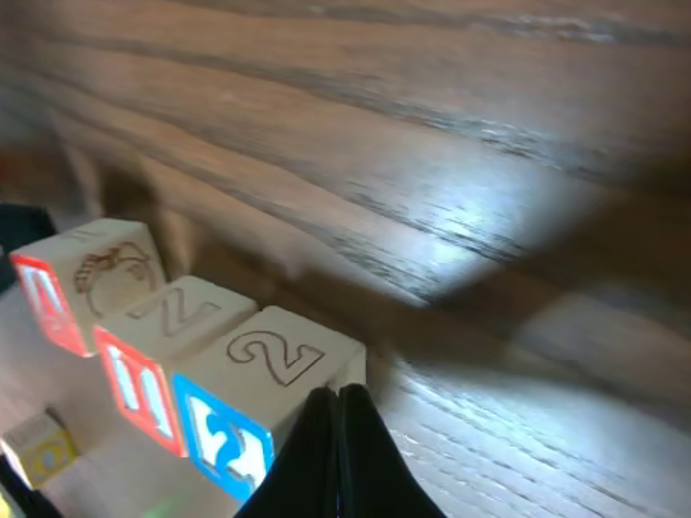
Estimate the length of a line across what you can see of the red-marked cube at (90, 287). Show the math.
Actual size ~ 3.9 cm
Edges: (33, 310), (158, 260)
Apparent size = sqrt((158 - 33)**2 + (310 - 260)**2) = 135 px
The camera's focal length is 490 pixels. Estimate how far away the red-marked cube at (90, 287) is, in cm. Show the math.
Distance = focal length * actual size / apparent size = 490 * 3.9 / 135 = 14.2 cm
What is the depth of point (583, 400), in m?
0.079
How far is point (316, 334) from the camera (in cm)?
10.9
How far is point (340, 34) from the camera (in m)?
0.080
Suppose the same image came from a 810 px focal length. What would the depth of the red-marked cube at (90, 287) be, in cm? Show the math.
Distance = focal length * actual size / apparent size = 810 * 3.9 / 135 = 23.4 cm
